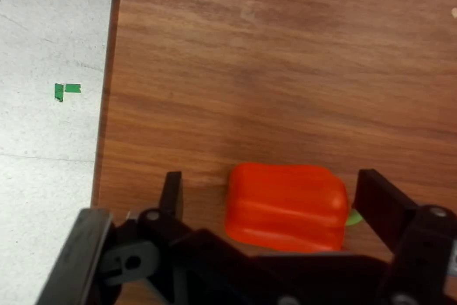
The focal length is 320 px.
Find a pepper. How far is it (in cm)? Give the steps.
Pixel: (287, 204)
Edge pixels: (225, 205), (349, 210)
Size in pixels = √((349 − 225)² + (210 − 205)²) = 124 px
True size ≈ 6.0 cm
Depth = focal length × true size ÷ size in pixels = 320 × 6.0 ÷ 124 = 15.5 cm
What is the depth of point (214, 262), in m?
0.08
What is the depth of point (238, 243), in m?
0.19
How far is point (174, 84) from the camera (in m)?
0.18
